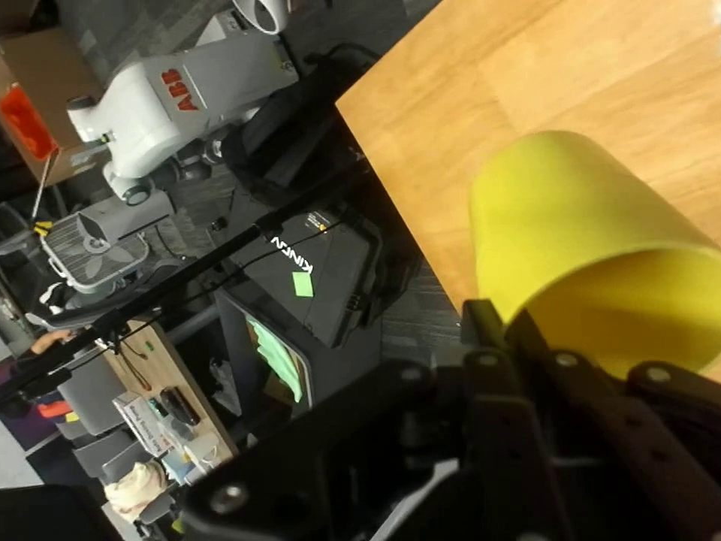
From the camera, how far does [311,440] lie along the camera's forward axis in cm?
10.0

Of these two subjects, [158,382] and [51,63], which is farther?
[51,63]

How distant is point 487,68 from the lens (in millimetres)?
512

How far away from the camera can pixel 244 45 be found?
174.7 centimetres

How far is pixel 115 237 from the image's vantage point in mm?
3091

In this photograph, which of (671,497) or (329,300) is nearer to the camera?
(671,497)

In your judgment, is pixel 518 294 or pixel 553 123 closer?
pixel 518 294

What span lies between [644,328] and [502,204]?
0.211 ft

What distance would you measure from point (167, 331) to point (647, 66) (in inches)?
83.41

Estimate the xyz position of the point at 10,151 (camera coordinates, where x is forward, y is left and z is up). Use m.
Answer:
(4.461, 2.706, 0.925)

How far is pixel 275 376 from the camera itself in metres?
2.349

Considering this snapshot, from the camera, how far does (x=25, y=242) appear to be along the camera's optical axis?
434.5cm

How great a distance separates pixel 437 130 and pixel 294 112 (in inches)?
37.43

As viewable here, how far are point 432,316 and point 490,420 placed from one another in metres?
1.975

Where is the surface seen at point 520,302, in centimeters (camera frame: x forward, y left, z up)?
(14.6, -4.3, -0.9)

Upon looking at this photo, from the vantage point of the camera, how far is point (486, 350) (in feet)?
0.427

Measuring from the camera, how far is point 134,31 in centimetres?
258.1
